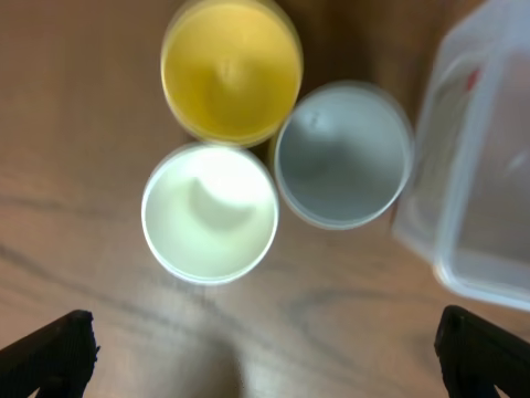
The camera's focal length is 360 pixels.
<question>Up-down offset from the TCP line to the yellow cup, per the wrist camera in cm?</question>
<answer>up: 5.1</answer>
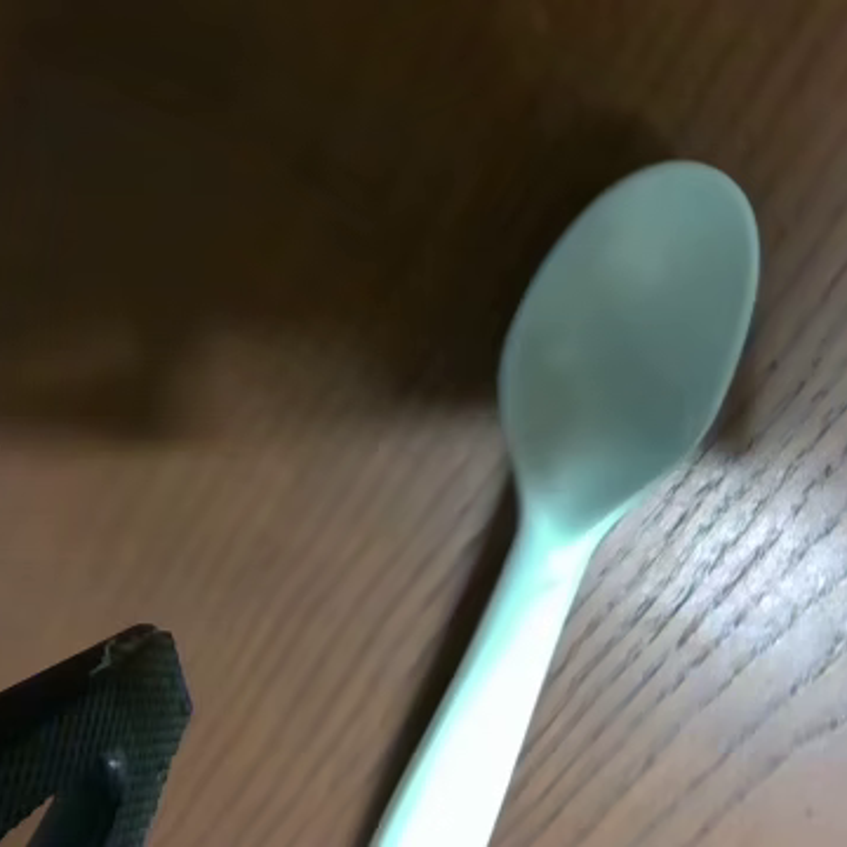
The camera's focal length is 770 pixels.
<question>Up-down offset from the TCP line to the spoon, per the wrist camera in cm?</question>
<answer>up: 3.9</answer>
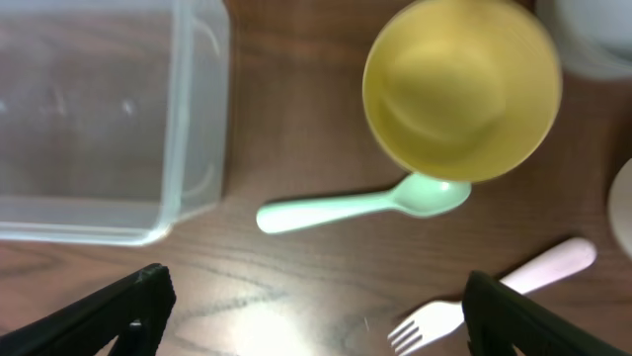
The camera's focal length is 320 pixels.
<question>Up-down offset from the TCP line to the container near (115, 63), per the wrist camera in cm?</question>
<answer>up: 4.6</answer>
